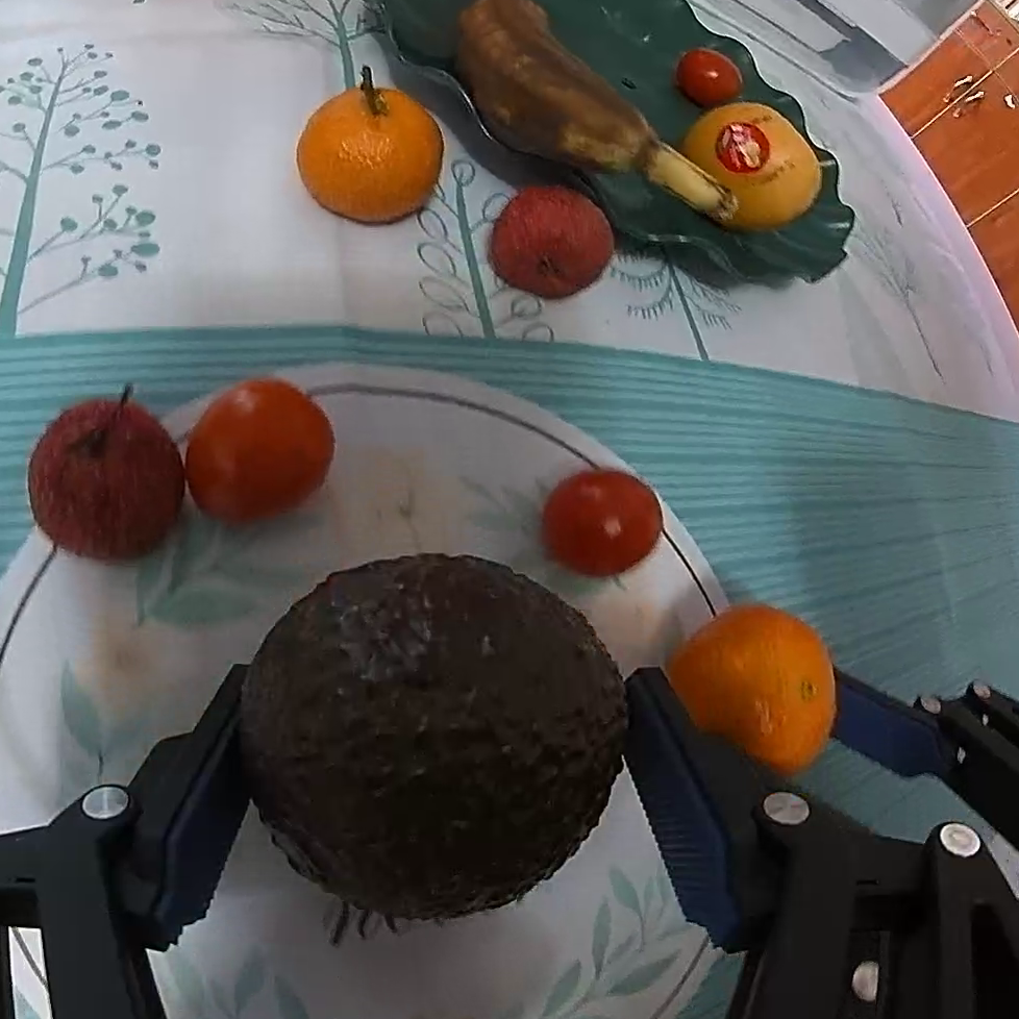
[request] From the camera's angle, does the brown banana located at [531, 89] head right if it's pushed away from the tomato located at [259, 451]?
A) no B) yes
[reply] B
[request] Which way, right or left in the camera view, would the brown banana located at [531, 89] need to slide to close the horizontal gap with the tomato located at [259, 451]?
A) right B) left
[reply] B
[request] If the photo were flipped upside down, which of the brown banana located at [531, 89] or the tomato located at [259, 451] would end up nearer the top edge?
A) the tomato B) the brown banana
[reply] A
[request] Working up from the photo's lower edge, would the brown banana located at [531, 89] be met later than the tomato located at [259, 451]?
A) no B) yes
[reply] B
